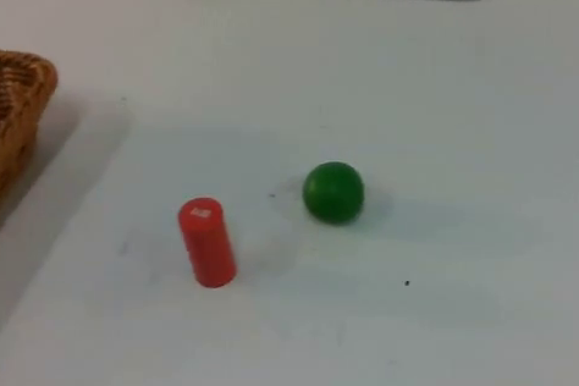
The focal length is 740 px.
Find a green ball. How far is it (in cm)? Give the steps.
Location: (335, 183)
Opposite edges: (333, 161), (333, 224)
Apparent span = 224 - 161 = 63 px
True span ≈ 4.4 cm
Depth = focal length · true span / apparent span = 740 · 4.4 / 63 = 51.7 cm
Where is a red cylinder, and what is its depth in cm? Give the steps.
Location: (202, 222)
Opposite edges: (187, 247), (228, 237)
Apparent span = √((228 - 187)² + (247 - 237)²) = 42 px
True span ≈ 2.6 cm
Depth = focal length · true span / apparent span = 740 · 2.6 / 42 = 45.8 cm
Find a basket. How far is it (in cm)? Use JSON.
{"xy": [14, 83], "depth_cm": 58.9}
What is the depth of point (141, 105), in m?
0.638
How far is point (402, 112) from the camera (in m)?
0.618
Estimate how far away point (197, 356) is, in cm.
46.9
